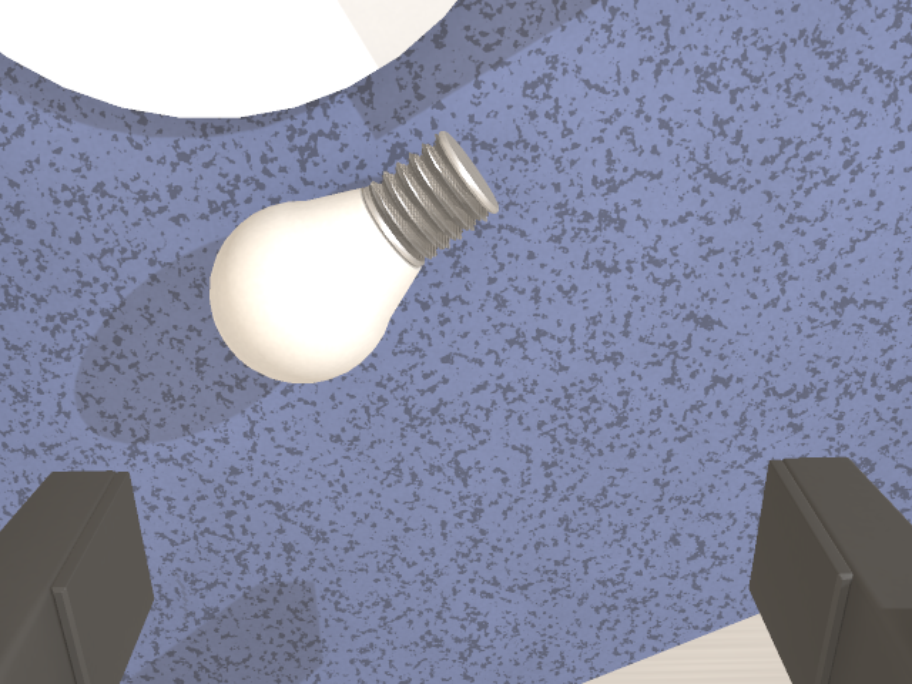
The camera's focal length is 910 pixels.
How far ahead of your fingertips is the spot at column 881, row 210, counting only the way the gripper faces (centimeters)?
5.2 cm
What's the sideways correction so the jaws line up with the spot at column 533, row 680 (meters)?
right: 0.018 m
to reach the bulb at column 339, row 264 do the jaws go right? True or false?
false
